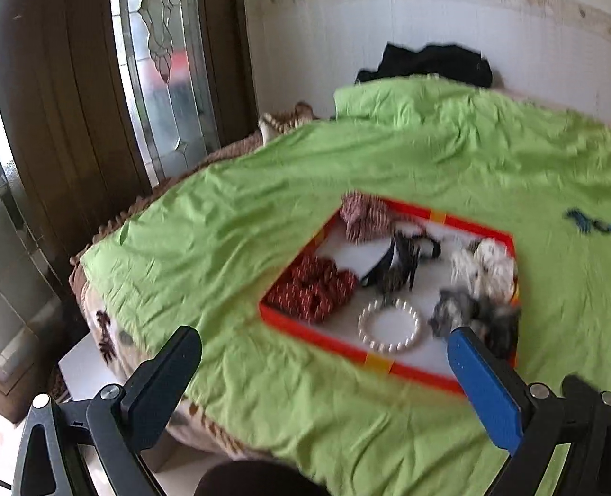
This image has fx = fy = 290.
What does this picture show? A robot gripper is in front of a surface covered with green cloth, where a red-edged tray holds several hair ties and a beaded loop.
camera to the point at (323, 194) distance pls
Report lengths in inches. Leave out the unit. 19.6
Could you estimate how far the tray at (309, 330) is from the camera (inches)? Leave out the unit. 10.5
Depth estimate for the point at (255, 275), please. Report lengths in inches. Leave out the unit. 13.9
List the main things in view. Gripper fingers, tray, hair ties, beaded loop, green cloth, black cloth, glass-paneled door
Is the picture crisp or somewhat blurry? Somewhat blurry
